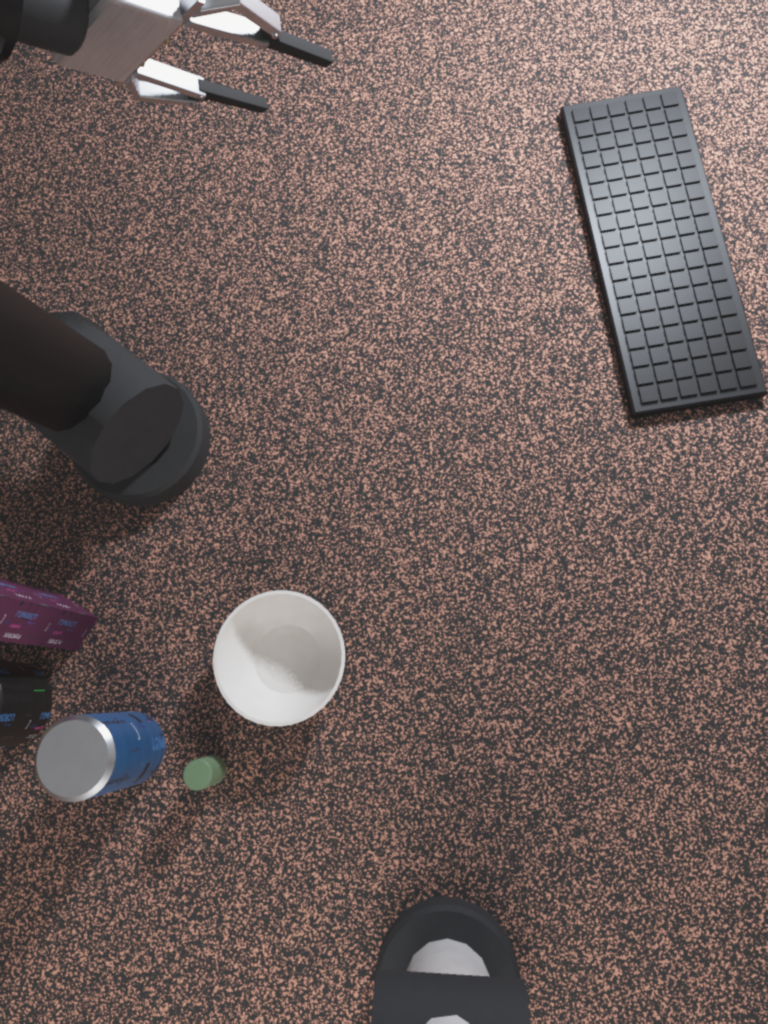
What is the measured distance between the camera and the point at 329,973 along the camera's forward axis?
0.67 metres

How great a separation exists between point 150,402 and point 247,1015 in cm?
53.0

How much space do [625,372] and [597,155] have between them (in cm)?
24.4

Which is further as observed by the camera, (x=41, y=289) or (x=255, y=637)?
(x=41, y=289)

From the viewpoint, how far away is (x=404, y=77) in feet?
2.86

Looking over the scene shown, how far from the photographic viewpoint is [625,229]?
0.79 meters

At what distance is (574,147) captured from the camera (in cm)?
82.1

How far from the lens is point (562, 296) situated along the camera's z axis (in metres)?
0.80

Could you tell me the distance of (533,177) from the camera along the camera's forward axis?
0.83 m

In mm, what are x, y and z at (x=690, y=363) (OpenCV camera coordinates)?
(299, -145, 753)

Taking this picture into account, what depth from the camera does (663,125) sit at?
816 millimetres

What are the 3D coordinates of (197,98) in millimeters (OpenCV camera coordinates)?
(-149, -330, 617)

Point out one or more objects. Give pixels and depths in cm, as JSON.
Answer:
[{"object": "bowl", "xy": [279, 658], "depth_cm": 72.9}, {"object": "can", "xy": [98, 754], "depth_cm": 60.5}]

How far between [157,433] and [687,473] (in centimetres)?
49.8

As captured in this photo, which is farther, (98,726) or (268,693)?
(268,693)

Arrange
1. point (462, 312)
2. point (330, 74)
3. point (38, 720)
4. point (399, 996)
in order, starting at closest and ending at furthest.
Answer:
point (399, 996), point (38, 720), point (462, 312), point (330, 74)

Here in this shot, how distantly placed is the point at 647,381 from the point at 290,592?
399mm

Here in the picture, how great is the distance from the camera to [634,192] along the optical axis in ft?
2.63
